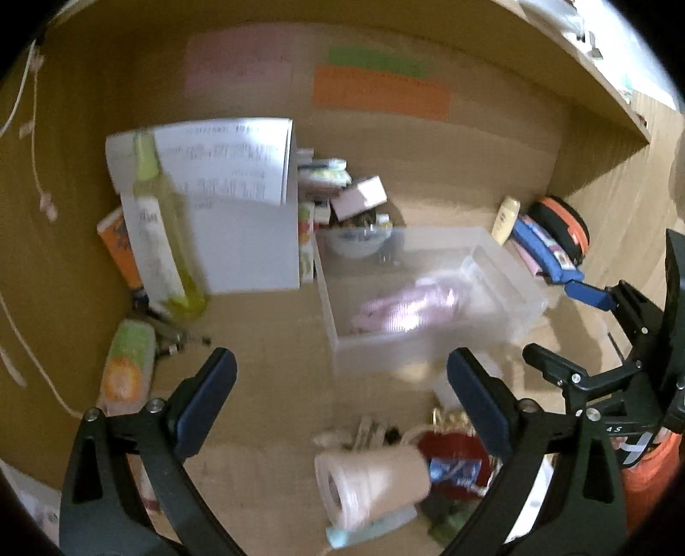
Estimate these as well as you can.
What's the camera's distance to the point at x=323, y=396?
231 millimetres
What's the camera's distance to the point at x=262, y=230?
279 millimetres
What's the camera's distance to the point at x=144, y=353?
210 millimetres
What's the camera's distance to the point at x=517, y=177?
426 millimetres
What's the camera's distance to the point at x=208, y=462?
164 millimetres
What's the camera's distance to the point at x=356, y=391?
238 millimetres
